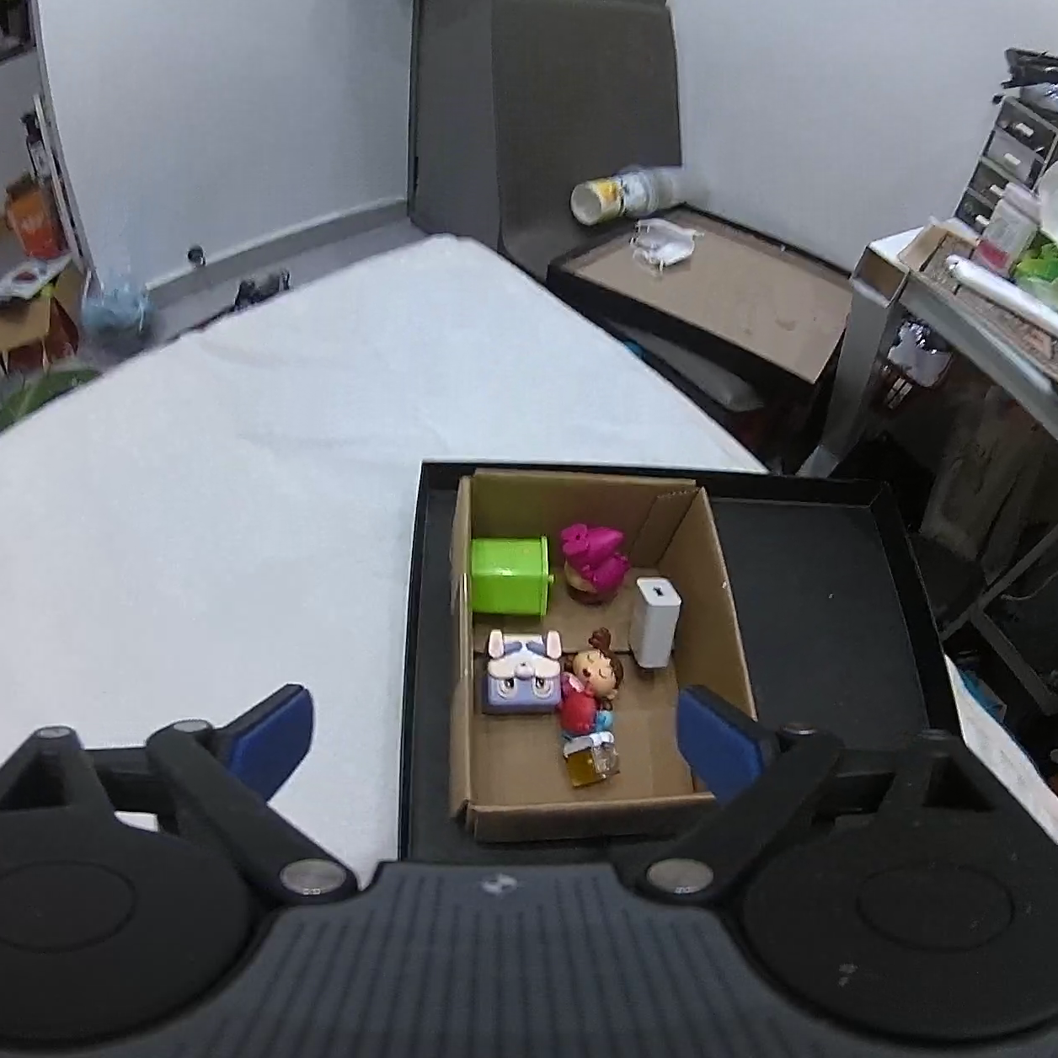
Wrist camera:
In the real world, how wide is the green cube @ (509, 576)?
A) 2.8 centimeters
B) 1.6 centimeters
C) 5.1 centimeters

C) 5.1 centimeters

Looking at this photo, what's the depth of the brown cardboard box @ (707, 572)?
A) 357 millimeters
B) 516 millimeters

A) 357 millimeters

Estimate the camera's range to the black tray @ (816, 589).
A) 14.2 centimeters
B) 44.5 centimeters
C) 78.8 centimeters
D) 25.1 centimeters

B) 44.5 centimeters

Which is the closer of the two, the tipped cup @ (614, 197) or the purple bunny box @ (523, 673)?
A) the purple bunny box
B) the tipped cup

A) the purple bunny box

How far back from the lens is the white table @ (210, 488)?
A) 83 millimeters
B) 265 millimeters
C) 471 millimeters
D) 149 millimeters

C) 471 millimeters

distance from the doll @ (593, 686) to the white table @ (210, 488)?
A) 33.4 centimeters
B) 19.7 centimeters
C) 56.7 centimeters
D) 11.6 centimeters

A) 33.4 centimeters

